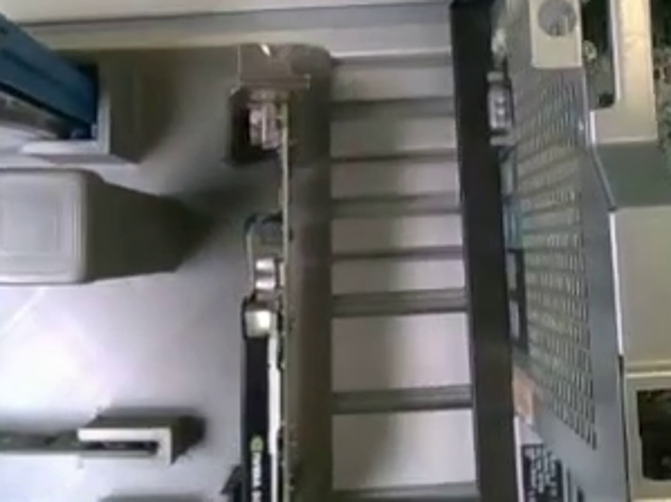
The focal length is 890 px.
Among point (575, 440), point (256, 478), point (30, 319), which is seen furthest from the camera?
point (30, 319)

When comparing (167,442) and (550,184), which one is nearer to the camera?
(550,184)

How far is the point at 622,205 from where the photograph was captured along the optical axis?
190 millimetres

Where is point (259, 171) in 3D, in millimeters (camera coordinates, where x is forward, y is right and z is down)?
(358, -31, -32)

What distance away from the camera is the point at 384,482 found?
362mm

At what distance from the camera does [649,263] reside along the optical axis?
0.189 m

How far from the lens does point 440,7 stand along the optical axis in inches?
14.21

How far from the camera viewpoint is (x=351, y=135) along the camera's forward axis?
36.4 centimetres

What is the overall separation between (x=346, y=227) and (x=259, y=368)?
9.8 cm

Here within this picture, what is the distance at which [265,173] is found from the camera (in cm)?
35.8

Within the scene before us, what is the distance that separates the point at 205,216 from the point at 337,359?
7.9cm

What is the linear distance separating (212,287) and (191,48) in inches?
3.90

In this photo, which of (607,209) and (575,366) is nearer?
(607,209)

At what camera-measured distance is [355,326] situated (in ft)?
1.192

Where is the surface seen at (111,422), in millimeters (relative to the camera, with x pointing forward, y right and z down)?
(347, -86, 66)

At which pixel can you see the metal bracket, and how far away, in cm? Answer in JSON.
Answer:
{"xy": [633, 90], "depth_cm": 20.5}

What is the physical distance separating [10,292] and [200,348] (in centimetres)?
8.1

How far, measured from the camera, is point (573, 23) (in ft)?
0.673
